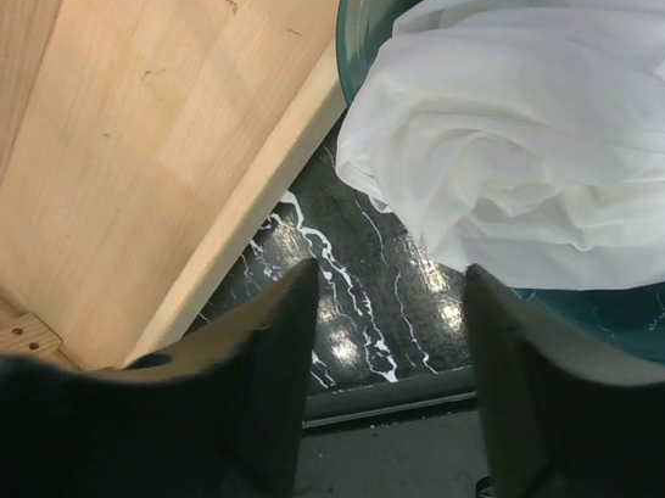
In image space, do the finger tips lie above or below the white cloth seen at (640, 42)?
Below
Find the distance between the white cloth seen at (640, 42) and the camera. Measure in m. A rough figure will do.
~0.18 m
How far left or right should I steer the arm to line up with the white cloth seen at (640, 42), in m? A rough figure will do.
Right 0.10 m
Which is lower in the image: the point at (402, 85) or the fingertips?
The fingertips
